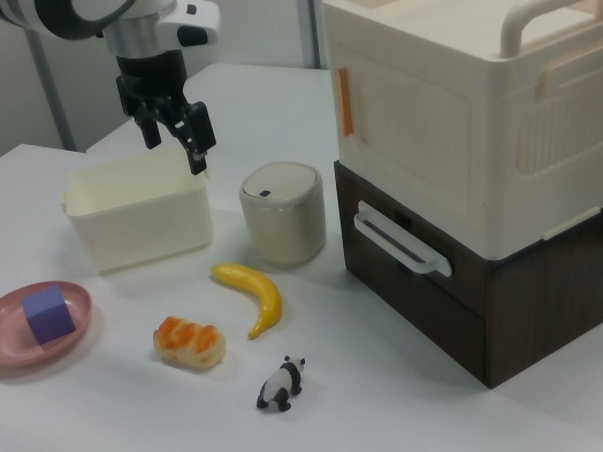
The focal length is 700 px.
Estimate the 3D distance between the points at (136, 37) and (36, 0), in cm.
13.1
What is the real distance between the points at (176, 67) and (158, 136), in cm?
15.2
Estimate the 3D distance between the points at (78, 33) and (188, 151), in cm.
21.8
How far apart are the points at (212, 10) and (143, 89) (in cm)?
11.9
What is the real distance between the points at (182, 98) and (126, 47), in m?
0.095
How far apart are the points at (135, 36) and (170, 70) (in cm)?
6.3
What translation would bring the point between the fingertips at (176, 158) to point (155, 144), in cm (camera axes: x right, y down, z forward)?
-3.2, -2.1, 2.3
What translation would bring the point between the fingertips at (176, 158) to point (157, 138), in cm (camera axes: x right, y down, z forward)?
-3.0, -2.8, 2.0
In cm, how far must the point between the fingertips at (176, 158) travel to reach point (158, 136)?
4.6
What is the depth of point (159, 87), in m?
0.802
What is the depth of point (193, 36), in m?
0.765
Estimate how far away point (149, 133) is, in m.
0.921
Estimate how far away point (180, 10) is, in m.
0.765
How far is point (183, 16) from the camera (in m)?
0.759
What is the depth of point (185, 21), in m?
0.755
